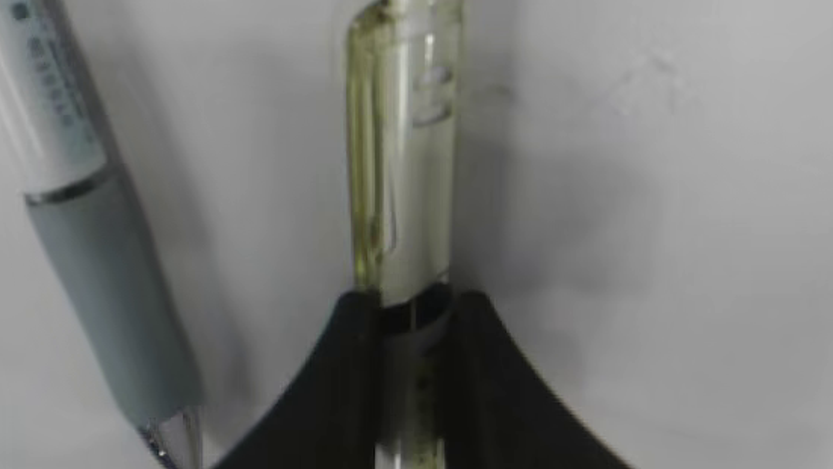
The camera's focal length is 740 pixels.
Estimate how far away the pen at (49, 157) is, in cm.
10.9
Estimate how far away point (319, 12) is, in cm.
10.2
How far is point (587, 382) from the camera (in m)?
0.13
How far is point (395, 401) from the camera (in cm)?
11.4
